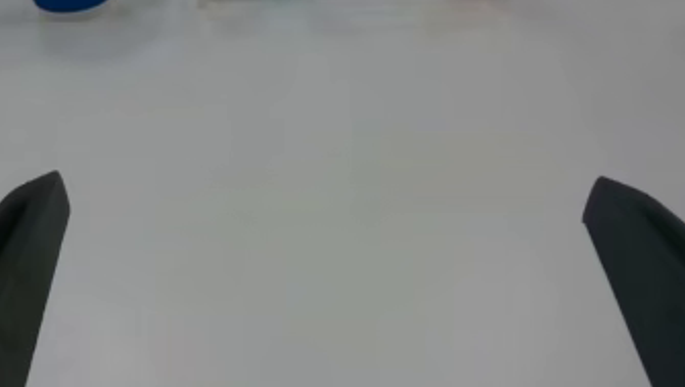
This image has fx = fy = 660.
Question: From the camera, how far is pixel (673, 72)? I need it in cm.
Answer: 45 centimetres

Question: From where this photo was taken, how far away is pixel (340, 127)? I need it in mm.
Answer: 383 millimetres

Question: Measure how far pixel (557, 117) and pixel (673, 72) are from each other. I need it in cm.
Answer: 10 centimetres

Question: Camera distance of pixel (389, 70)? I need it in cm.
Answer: 43 centimetres

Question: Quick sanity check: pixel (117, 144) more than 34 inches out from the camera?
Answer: no

